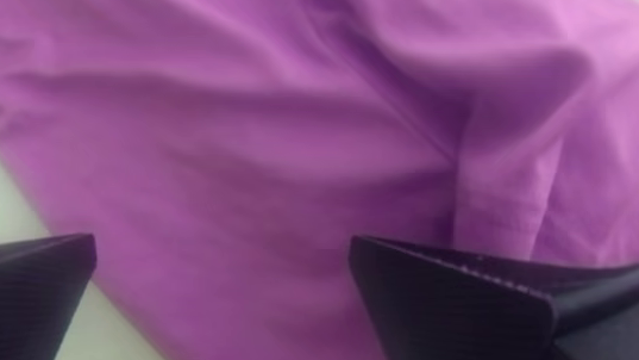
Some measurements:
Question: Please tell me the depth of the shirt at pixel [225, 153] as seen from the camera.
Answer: Approx. 142mm

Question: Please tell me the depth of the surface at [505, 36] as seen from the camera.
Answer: Approx. 103mm

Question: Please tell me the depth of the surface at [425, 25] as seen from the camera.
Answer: Approx. 115mm

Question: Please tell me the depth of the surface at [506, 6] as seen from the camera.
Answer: Approx. 108mm

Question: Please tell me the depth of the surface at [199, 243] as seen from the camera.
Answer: Approx. 146mm

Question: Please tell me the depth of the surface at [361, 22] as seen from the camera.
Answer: Approx. 124mm

